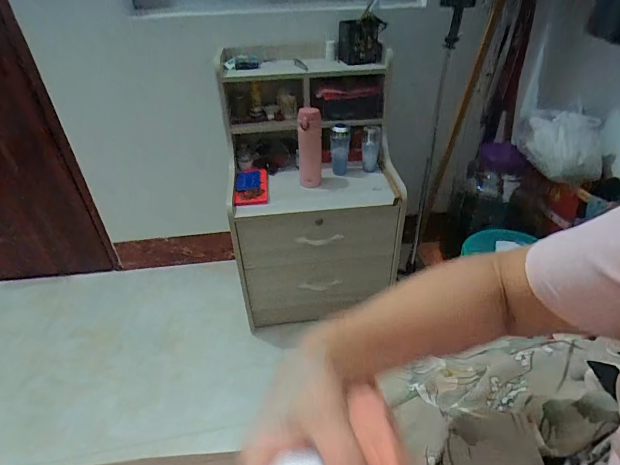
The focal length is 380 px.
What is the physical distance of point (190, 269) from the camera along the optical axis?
1584 mm

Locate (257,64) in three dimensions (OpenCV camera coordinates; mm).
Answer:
(-144, -464, 1044)

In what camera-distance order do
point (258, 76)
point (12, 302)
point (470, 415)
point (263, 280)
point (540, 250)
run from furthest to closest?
point (12, 302), point (263, 280), point (258, 76), point (470, 415), point (540, 250)

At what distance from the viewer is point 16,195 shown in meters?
1.380

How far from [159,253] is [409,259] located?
1055mm

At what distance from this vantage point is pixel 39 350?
1304 millimetres

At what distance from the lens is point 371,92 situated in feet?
3.781

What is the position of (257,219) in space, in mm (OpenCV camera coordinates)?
(-144, -35, 1040)

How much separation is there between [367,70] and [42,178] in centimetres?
117.9

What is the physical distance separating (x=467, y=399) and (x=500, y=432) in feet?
0.227

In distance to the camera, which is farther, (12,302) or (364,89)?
(12,302)

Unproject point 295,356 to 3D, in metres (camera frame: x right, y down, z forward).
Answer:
(-0.047, 0.402, 1.224)

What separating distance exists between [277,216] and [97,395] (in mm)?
784

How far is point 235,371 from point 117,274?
0.736 meters

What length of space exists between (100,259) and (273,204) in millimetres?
983

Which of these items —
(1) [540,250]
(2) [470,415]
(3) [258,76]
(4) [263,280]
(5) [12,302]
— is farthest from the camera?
(5) [12,302]

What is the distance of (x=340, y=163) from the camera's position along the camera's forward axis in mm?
1188

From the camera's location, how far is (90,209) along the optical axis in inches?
57.17

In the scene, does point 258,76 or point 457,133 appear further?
point 457,133

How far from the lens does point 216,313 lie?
52.35 inches

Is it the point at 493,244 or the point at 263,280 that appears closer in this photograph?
the point at 493,244

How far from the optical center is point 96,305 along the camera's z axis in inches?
55.36

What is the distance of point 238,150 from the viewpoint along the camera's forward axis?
1.211 meters
